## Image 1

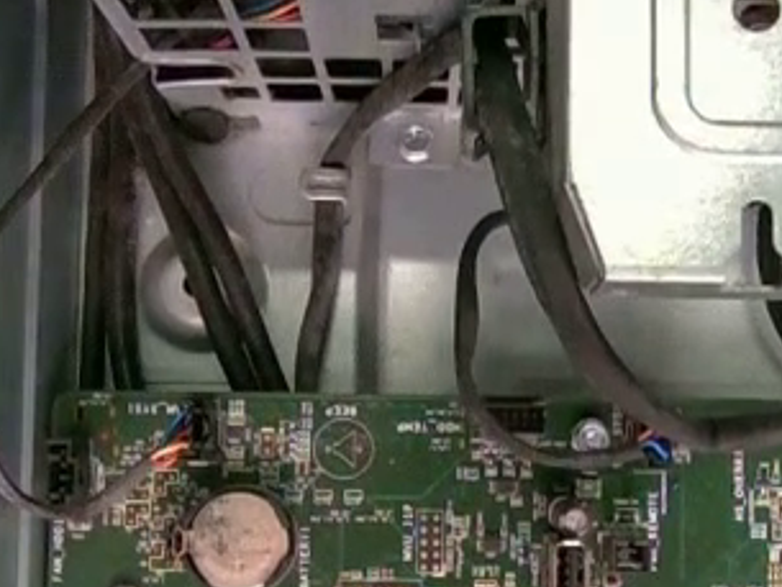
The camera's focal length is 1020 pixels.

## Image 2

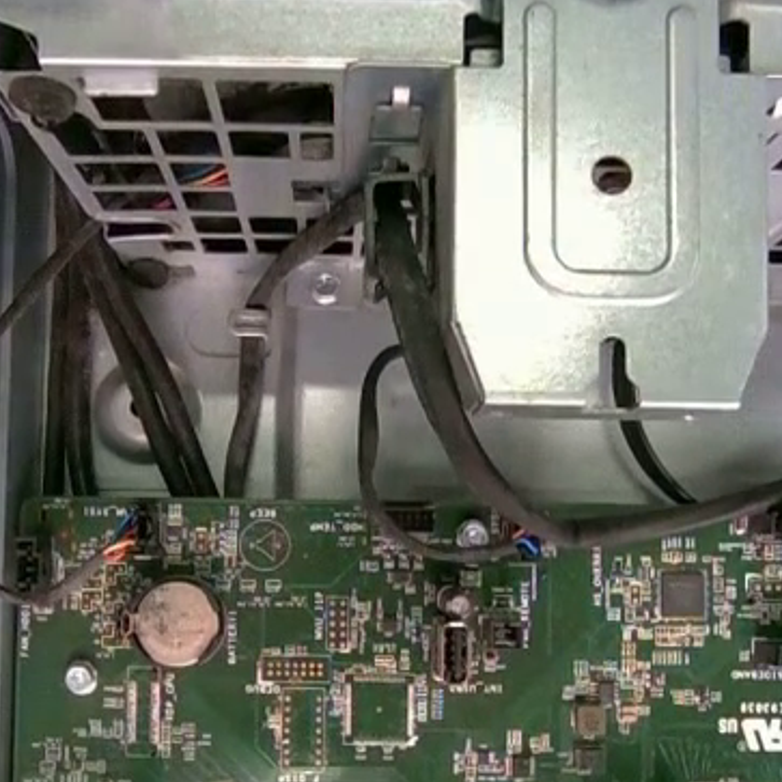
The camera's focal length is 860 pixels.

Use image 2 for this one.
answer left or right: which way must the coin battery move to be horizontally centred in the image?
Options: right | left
right
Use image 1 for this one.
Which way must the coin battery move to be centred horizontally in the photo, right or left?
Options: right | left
right
